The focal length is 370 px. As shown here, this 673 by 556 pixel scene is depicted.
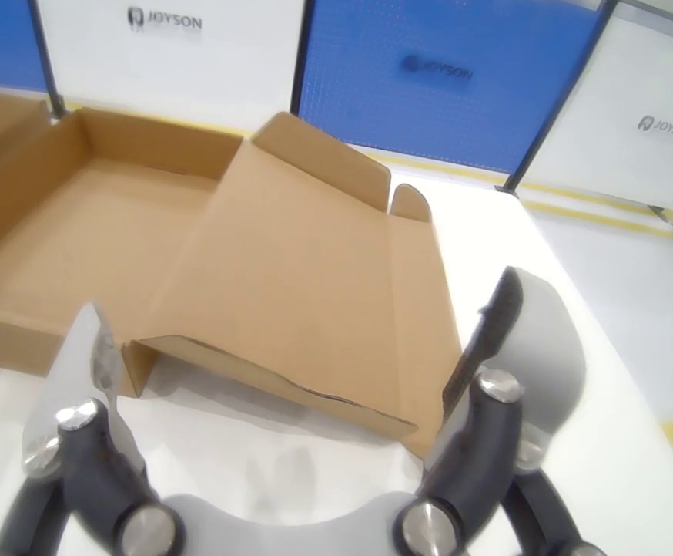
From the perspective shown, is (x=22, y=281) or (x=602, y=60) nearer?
(x=22, y=281)

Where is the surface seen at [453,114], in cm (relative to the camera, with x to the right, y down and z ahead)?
(71.7, -100.3, 234.4)

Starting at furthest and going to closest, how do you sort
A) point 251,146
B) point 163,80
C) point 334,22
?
point 163,80 > point 334,22 > point 251,146

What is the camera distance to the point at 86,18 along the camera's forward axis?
1.89 metres

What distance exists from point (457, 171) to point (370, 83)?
34.21 inches

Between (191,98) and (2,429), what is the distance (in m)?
2.41

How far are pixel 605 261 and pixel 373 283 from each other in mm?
2551

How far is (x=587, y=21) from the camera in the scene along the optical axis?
2056 mm

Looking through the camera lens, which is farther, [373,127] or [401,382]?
[373,127]

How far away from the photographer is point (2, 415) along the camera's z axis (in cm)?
22.9

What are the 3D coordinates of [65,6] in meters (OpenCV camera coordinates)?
(-1.486, -1.499, 1.840)

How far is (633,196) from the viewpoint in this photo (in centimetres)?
285.5

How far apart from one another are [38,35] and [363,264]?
269.9 cm

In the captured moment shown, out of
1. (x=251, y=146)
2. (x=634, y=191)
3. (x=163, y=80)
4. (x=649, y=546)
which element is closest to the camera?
(x=649, y=546)

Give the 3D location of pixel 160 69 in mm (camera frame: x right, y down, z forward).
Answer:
(-1035, -1228, 2086)

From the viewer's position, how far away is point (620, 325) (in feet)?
6.40

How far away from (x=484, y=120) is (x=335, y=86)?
95.9cm

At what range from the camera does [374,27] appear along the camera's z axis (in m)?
1.98

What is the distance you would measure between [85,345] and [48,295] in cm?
29.0

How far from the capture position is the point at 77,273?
1.075ft

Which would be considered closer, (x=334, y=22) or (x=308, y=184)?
(x=308, y=184)

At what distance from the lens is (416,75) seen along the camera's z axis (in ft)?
7.09

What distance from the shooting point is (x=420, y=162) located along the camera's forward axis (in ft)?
8.38
